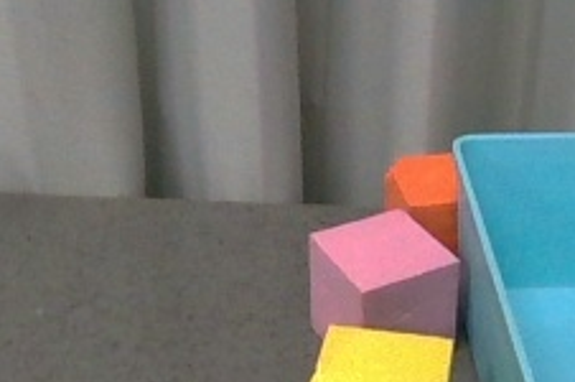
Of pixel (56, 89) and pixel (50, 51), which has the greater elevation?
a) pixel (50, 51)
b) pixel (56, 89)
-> a) pixel (50, 51)
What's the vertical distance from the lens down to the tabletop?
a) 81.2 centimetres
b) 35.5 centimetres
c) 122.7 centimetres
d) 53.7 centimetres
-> b) 35.5 centimetres
